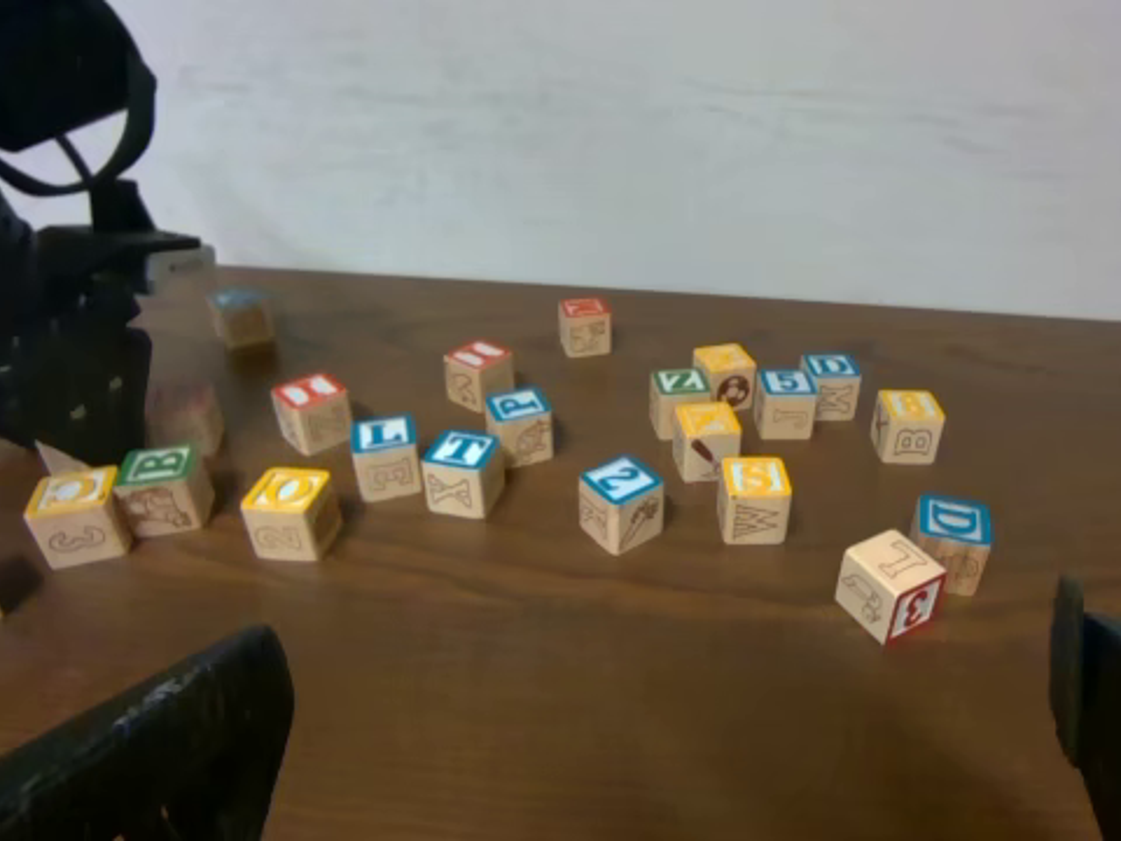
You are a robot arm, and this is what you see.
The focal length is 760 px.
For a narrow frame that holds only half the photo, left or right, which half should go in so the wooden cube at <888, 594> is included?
right

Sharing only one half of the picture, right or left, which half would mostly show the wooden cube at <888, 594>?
right

